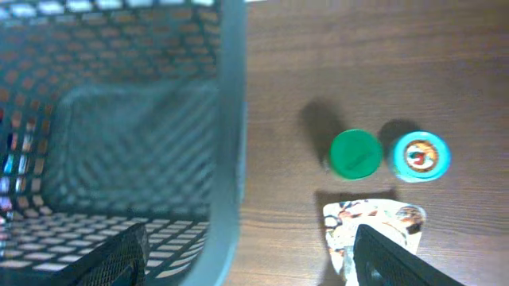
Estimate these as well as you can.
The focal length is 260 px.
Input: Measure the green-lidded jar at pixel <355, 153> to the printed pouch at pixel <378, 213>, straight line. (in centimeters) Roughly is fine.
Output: 12 cm
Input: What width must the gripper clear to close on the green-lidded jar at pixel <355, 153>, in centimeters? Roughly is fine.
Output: 7 cm
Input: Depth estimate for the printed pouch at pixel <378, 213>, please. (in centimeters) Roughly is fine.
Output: 39 cm
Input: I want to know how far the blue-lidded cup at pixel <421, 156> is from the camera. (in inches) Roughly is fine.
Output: 15 in
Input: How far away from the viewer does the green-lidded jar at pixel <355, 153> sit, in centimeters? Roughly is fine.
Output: 34 cm
